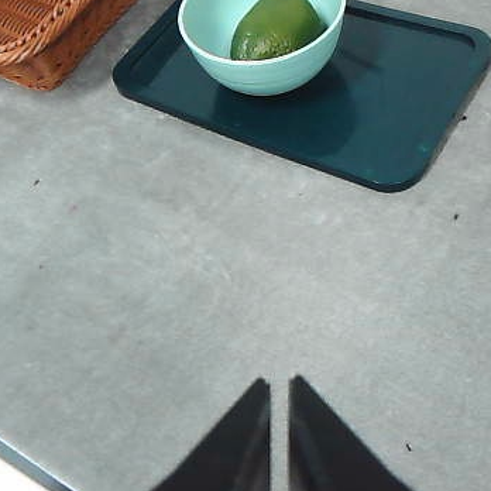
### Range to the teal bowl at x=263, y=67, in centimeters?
42.6 cm

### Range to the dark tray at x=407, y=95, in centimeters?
46.4 cm

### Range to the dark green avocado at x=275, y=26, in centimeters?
44.6 cm

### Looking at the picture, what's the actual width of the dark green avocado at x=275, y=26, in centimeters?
6.7 cm

